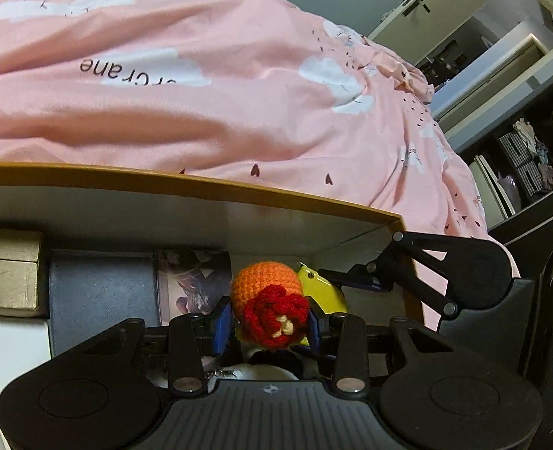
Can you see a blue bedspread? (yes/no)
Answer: No
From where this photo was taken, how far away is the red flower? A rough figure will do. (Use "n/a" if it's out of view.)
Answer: 124 mm
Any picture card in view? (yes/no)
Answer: Yes
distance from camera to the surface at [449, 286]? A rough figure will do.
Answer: 138 mm
